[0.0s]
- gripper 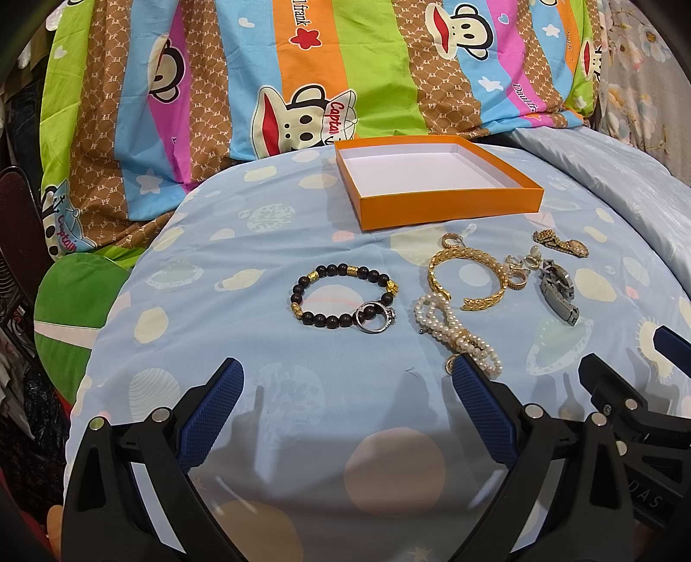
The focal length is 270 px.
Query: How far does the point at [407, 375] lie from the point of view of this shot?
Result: Close to 13.3 cm.
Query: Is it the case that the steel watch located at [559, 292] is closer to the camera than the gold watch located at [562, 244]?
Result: Yes.
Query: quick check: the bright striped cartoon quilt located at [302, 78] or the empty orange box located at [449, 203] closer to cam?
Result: The empty orange box is closest.
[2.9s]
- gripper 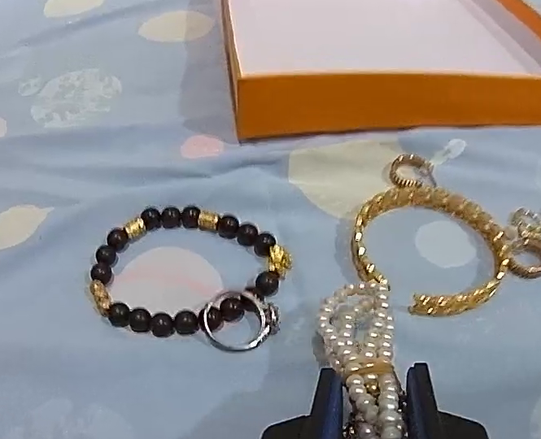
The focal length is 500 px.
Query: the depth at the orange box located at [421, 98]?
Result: Close to 22.5 cm.
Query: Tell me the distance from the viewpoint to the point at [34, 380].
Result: Roughly 14.6 cm from the viewpoint.
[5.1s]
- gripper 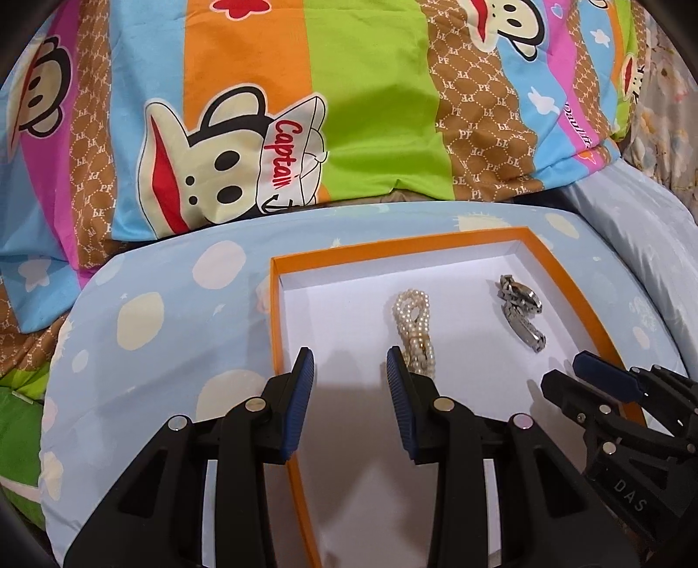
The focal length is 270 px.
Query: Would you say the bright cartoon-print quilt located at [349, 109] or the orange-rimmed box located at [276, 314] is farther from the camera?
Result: The bright cartoon-print quilt, it's more distant.
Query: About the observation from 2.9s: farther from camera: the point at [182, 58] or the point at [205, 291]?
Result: I'd go with the point at [182, 58].
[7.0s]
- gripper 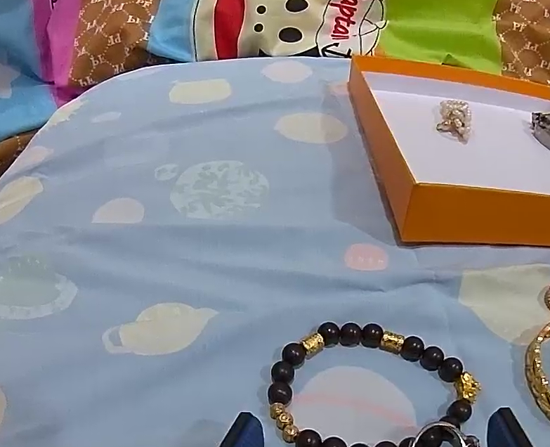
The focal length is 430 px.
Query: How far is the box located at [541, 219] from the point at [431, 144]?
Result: That's roughly 10.8 cm.
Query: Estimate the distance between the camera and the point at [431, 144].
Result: Somewhere near 27.2 cm.
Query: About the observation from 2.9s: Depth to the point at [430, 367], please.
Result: The point at [430, 367] sits about 14.7 cm away.
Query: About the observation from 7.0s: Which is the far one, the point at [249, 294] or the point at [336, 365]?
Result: The point at [249, 294] is the more distant one.
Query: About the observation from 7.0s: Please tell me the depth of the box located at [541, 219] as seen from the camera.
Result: Close to 17.8 cm.
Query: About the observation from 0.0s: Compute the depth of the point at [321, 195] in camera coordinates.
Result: The point at [321, 195] sits about 28.7 cm away.
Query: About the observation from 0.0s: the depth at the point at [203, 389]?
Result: Depth: 8.1 cm.
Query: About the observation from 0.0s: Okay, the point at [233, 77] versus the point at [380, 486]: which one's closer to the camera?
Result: The point at [380, 486] is closest.
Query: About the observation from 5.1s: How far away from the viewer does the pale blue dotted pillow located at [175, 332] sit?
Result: The pale blue dotted pillow located at [175, 332] sits about 15.4 cm away.
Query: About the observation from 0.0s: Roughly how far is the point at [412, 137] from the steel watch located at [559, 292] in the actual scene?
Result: Close to 32.1 cm.
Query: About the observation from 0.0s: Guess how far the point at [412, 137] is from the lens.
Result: 36.4 cm.
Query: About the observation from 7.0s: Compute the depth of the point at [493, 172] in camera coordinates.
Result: Roughly 24.9 cm from the viewpoint.
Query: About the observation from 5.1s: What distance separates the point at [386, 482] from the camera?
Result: About 10.3 cm from the camera.
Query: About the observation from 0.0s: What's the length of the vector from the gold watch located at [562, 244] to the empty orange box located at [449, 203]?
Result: Roughly 12.2 cm.
